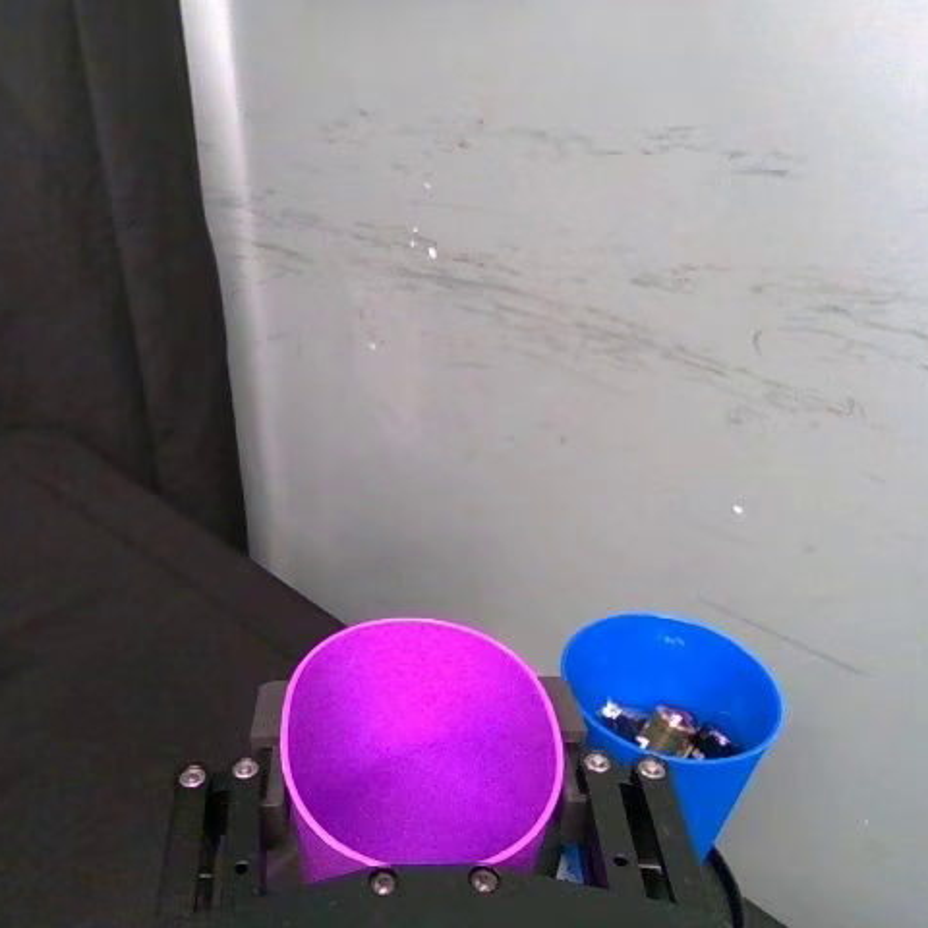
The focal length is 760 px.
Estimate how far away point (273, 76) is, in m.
0.796
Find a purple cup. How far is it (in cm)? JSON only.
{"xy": [422, 735], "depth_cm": 17.0}
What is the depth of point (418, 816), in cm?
17.2
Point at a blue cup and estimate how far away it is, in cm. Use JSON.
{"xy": [640, 662], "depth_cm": 25.9}
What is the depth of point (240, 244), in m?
0.946
